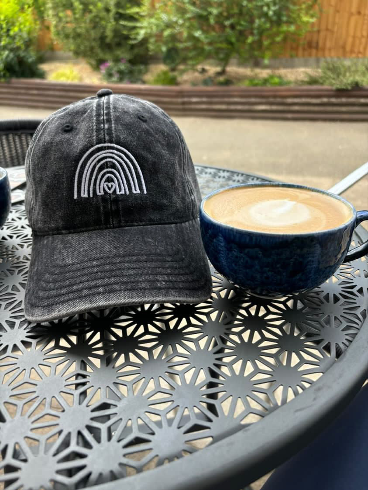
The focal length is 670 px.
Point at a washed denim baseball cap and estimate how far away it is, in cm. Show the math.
Pixel: (111, 210)
Edge pixels: (107, 88), (115, 304)
Span in the image = sqrt((115 - 107)^2 + (304 - 88)^2) = 216 px
True span: about 19.0 cm
Distance = focal length * true span / span in the image = 670 * 19.0 / 216 = 58.9 cm
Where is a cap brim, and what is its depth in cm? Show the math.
Pixel: (115, 269)
Edge pixels: (27, 282), (205, 257)
Span in the image = sqrt((205 - 27)^2 + (282 - 257)^2) = 180 px
True span: about 15.1 cm
Distance = focal length * true span / span in the image = 670 * 15.1 / 180 = 56.2 cm
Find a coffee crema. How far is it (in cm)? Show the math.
Pixel: (276, 209)
Edge pixels: (203, 206), (352, 214)
Span in the image = sqrt((352 - 203)^2 + (214 - 206)^2) = 149 px
True span: about 12.1 cm
Distance = focal length * true span / span in the image = 670 * 12.1 / 149 = 54.4 cm
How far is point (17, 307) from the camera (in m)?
0.564
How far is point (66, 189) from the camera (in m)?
0.581
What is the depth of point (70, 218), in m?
0.586
